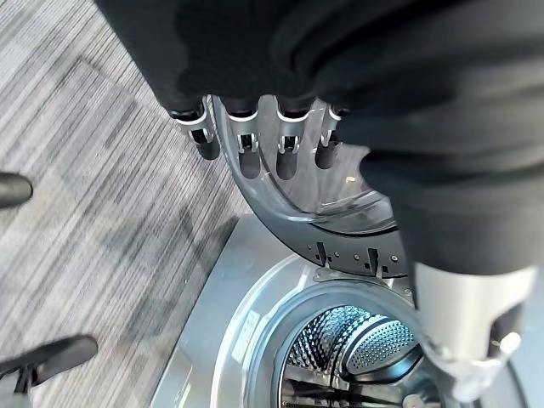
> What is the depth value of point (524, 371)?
25.1 cm
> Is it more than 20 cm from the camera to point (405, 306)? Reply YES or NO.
YES
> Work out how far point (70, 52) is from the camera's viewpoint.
48.4 cm
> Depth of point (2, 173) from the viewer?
42.6 cm
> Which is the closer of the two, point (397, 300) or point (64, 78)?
point (397, 300)
